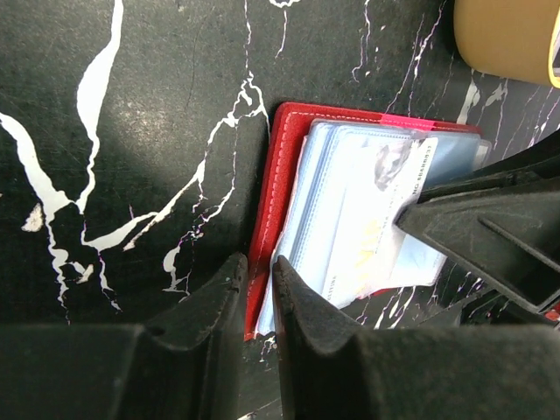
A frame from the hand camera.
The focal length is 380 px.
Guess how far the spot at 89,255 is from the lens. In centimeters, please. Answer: 10.8 cm or so.
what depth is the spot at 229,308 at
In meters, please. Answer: I'd estimate 0.093 m.
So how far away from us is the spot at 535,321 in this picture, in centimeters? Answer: Roughly 43.4 cm.
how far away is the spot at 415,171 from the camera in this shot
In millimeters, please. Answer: 177 mm from the camera.
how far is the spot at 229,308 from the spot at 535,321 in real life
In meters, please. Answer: Estimated: 0.466 m.
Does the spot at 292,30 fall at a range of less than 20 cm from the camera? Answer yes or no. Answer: yes
